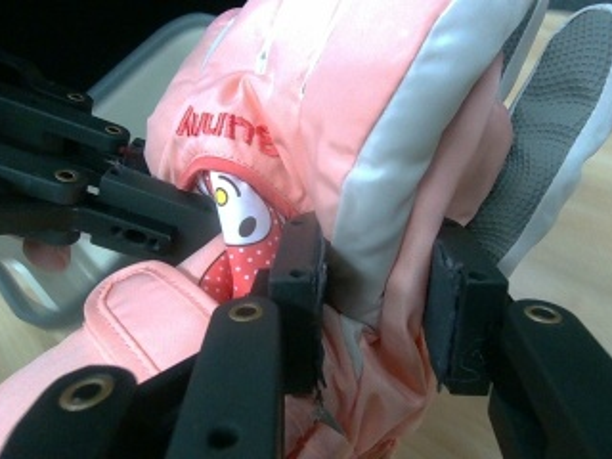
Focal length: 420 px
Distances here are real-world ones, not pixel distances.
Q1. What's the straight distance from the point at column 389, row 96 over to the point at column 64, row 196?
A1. 9.1 cm

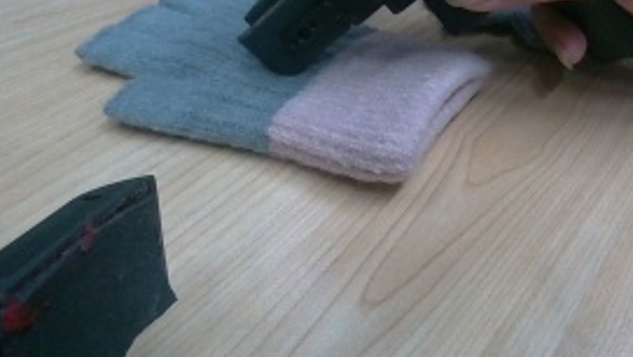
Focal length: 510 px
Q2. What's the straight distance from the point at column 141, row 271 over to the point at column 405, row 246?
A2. 8.6 cm

